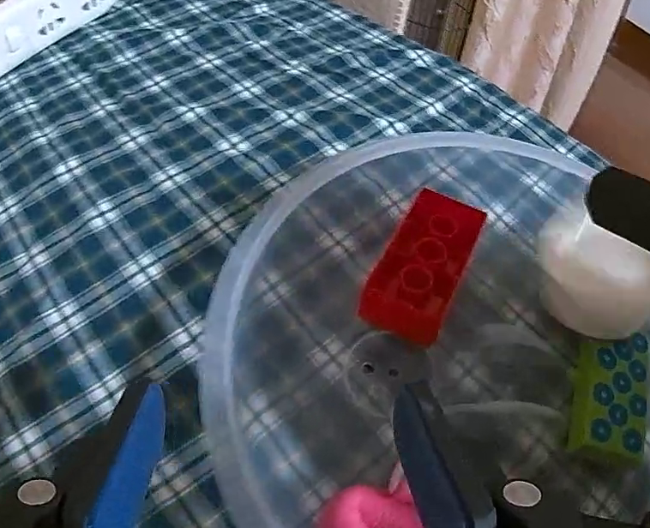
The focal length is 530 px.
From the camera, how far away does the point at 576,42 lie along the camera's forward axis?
1.174m

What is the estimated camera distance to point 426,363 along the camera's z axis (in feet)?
0.656

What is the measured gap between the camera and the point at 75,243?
21.5 cm

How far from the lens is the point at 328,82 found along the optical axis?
305 mm

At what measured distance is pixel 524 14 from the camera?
3.223ft

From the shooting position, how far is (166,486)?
0.161m

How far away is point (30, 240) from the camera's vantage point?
215mm

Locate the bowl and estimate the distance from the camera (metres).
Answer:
(239,271), 0.178 metres

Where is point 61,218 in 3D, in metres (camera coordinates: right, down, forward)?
(-0.122, -0.021, 0.224)

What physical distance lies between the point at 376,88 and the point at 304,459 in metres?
0.221

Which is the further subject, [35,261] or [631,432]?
[35,261]

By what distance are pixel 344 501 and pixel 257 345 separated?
2.82 inches

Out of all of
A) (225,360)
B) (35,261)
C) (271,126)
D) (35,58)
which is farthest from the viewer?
(35,58)

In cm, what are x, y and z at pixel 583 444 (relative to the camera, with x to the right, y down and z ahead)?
(9.6, 6.6, 17.0)

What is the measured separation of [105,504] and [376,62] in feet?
1.019

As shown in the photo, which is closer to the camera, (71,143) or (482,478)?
(482,478)

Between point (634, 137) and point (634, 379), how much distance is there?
1.852 metres

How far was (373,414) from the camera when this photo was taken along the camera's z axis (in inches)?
7.31
